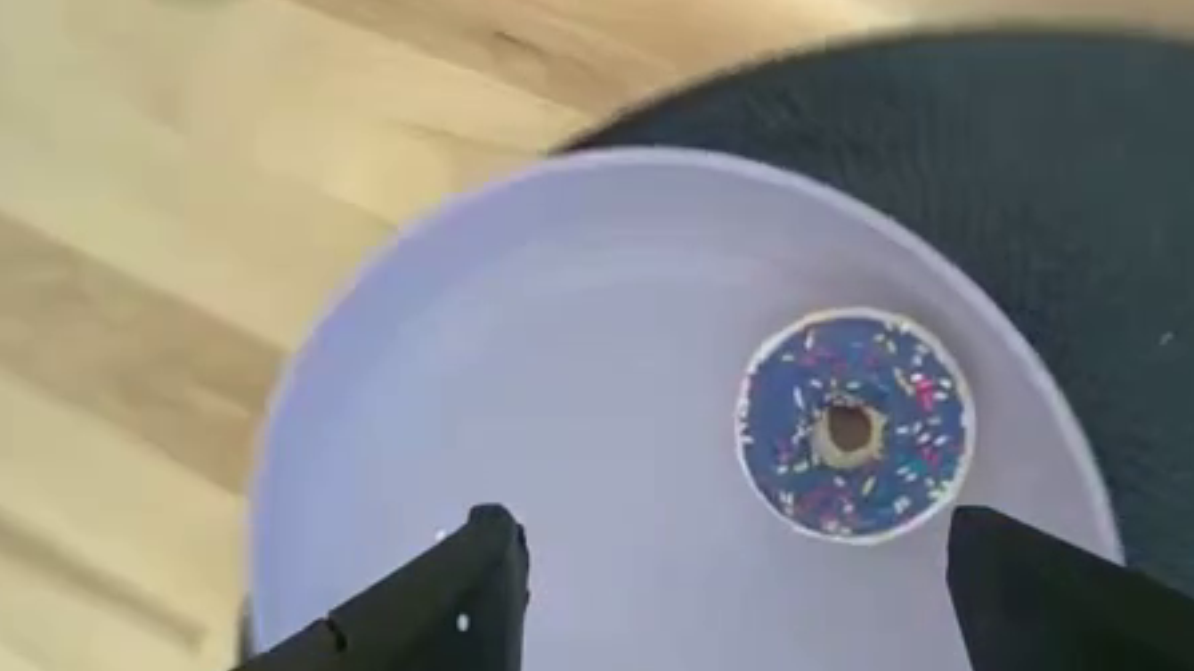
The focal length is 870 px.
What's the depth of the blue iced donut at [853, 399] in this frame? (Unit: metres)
0.174 metres
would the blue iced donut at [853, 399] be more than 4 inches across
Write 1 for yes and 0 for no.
0
